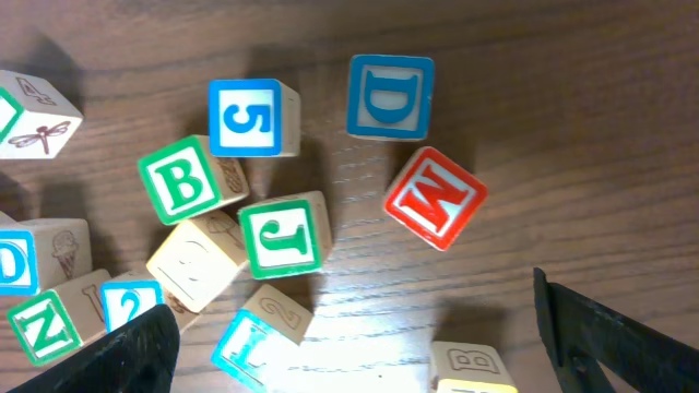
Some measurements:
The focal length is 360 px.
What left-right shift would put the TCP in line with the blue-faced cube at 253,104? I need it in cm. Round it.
Maybe 4 centimetres left.
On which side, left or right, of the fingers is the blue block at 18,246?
It's left for the blue block at 18,246.
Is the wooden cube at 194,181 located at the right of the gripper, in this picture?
No
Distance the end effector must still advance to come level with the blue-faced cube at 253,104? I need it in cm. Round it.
7 centimetres along the approach axis.
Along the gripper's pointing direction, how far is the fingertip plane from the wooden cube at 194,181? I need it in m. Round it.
Something like 0.06 metres.
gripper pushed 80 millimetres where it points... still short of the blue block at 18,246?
No
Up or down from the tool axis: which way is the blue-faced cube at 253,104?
Shift up.
